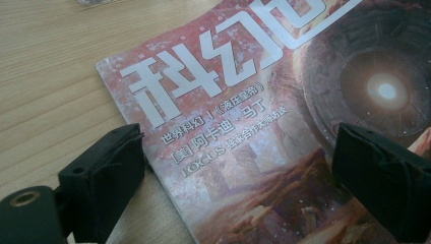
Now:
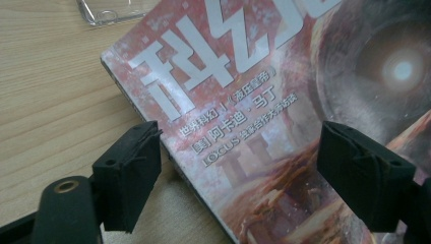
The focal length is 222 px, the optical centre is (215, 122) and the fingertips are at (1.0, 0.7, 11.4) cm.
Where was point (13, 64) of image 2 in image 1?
[1, 52]
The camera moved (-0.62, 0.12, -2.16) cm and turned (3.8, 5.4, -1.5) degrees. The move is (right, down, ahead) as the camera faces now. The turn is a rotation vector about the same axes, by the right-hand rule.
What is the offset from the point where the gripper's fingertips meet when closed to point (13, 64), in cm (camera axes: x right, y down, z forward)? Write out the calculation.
Same point in image 1: (1, 52)
Lens distortion: small
Corrected for the turn = (1, 52) rotated by (-3.8, -5.4, 1.5) degrees = (-36, 55)
Shift in x = -36 - 13 = -49 px
Pixels from centre = -36 - 215 = -251 px
Depth = (focal length * move right - pixels from centre * move ahead) / shift = (222 * (-0.62) - (-251) * (-2.16)) / (-49) = (-137.64 - 542.16) / (-49) = -679.8 / (-49) = 13.9 cm
Right of the camera ≈ -12.8 cm
Down from the camera ≈ -3.7 cm
From the fingertips = (right, down, depth) - fingertips = (-12.8, -3.7, 13.9) - (1.0, 0.7, 11.4) = (-13.8, -4.4, 2.5) cm
If I closed now, would that point be between the fingertips? no
